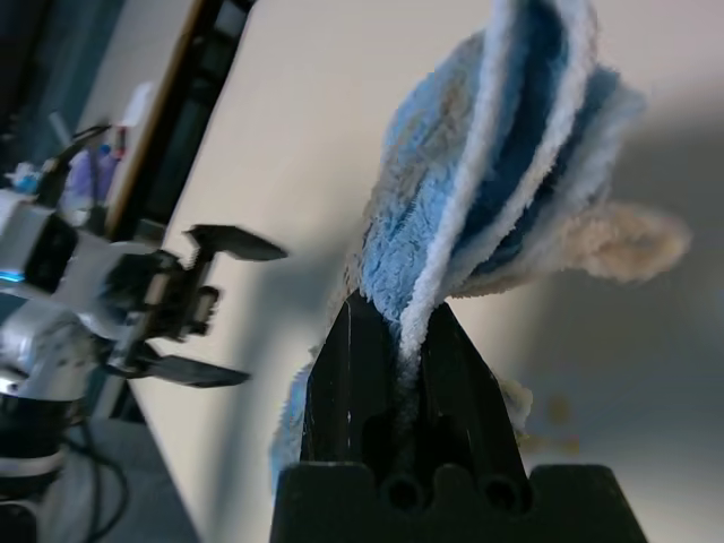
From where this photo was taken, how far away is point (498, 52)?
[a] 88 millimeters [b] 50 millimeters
a

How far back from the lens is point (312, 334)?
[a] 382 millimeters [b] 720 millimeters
a

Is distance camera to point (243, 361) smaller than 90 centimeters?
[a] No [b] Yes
b

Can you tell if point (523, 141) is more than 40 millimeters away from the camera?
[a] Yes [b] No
a

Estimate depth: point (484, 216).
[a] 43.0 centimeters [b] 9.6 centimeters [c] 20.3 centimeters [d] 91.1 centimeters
b

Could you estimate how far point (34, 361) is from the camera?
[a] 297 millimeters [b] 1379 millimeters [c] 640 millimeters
a

